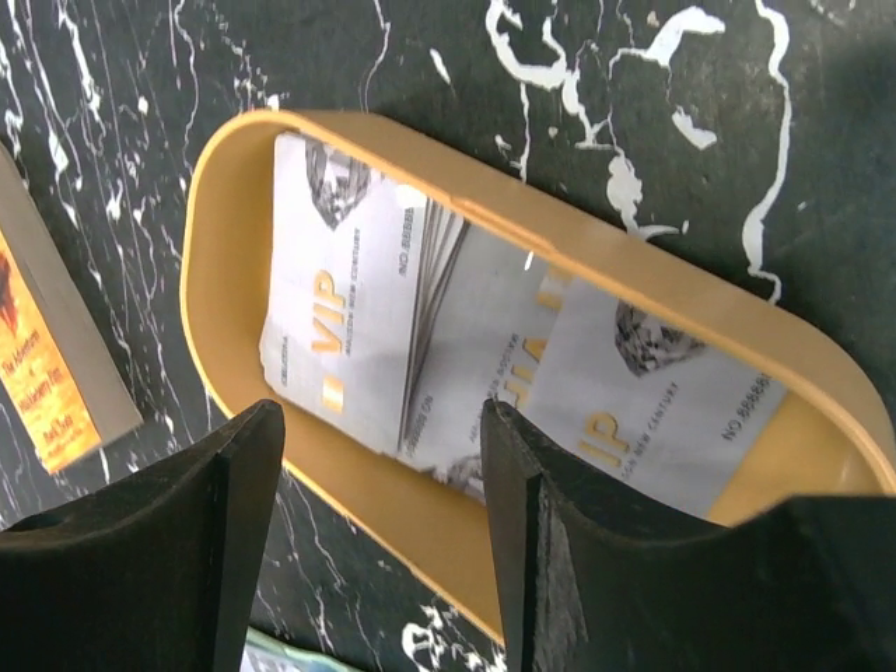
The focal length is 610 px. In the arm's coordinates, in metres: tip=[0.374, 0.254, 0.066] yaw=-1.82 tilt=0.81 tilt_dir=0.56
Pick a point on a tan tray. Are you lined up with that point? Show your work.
Tan tray: at (822, 451)
Where the gripper would land, going straight down: (445, 374)
Offset right in the image ≈ 0.091 m
Offset up in the image ≈ -0.001 m
Image right, in the arm's axes = (cos(yaw), sin(yaw)) = (cos(-1.82), sin(-1.82)) = (-0.247, -0.969)
Image up, in the arm's axes = (-sin(yaw), cos(yaw)) = (0.969, -0.247)
Move = offset right · image right + offset up · image up = 0.091 · (-0.247, -0.969) + (-0.001) · (0.969, -0.247) = (-0.023, -0.088) m
New position = tip + move = (0.374, 0.254) + (-0.023, -0.088) = (0.351, 0.166) m
Distance to move = √((-0.023)² + (-0.088)²) = 0.091 m
Lined up (within 0.02 m)? 0.091 ≥ 0.02, so no
